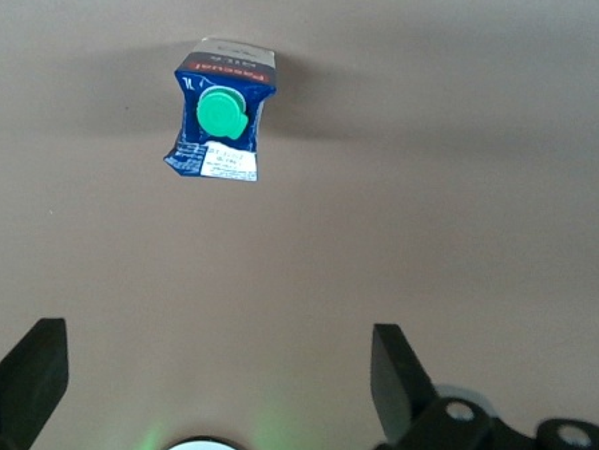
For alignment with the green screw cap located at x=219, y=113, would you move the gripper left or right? left
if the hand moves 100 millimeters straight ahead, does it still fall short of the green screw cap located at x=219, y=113 yep
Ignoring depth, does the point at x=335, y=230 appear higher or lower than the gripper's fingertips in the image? higher
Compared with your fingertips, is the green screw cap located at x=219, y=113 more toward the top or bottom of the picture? top
